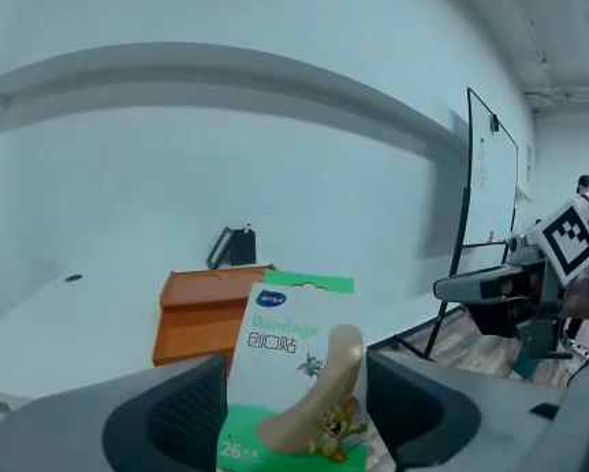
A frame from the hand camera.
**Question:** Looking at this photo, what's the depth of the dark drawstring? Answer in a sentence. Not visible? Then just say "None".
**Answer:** None

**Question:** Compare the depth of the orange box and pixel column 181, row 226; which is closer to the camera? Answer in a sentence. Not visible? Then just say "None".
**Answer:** The orange box is closer to the camera.

